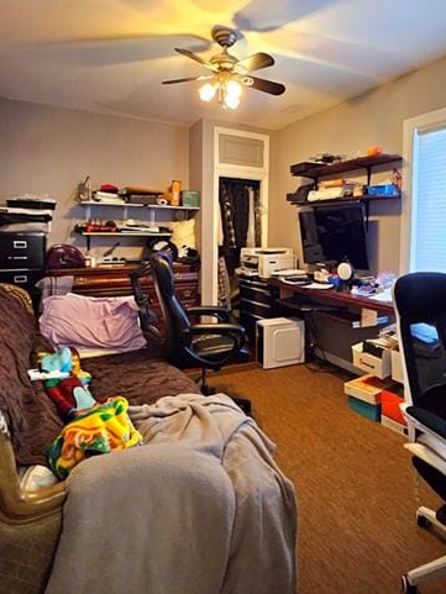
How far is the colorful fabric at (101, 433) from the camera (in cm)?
122.1
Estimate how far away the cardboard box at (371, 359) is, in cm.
283.6
